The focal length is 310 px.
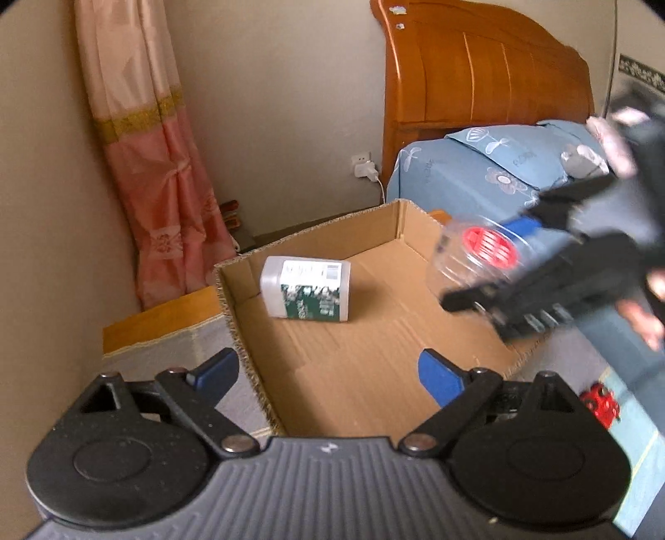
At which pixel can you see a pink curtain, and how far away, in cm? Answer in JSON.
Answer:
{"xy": [158, 165], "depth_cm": 61.5}

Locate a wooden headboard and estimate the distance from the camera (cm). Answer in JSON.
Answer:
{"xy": [477, 62], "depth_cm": 90.5}

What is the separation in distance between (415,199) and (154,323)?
0.915 metres

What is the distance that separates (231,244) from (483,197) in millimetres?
740

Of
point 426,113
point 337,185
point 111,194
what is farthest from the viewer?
point 337,185

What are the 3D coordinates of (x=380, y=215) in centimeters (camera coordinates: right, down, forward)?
(6.5, -8.0, 38.2)

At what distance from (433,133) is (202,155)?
839mm

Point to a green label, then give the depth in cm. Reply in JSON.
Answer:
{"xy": [305, 288], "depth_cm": 28.7}

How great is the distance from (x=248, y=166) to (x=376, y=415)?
3.302 feet

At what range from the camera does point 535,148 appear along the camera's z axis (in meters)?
0.859

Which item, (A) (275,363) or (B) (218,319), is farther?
(B) (218,319)

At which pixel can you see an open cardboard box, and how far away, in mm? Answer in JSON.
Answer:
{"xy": [307, 232], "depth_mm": 343}

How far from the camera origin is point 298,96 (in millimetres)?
945

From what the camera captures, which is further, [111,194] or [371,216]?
[111,194]

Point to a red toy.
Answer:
(600, 405)

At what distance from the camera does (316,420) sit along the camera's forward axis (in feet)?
0.810

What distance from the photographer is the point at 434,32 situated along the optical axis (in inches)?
31.54

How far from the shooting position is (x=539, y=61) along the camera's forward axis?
3.255 ft

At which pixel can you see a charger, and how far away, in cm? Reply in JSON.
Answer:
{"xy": [366, 168], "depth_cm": 121.2}

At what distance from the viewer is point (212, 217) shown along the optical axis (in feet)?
2.788

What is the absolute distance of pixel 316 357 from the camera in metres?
0.296

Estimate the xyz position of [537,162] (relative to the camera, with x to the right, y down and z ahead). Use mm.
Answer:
(693, -388, 803)

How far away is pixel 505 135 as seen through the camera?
0.901 meters
